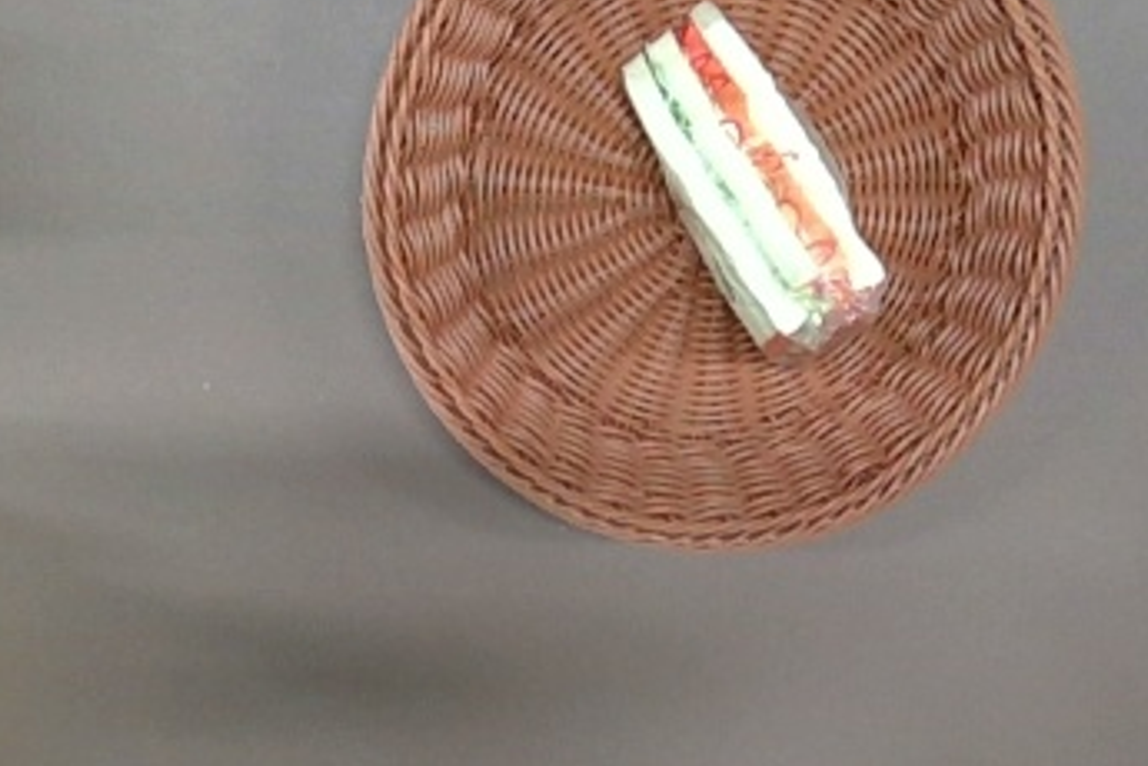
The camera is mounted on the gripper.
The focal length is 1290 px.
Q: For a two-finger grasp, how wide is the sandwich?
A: ~5.4 cm
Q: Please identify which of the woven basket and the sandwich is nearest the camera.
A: the sandwich
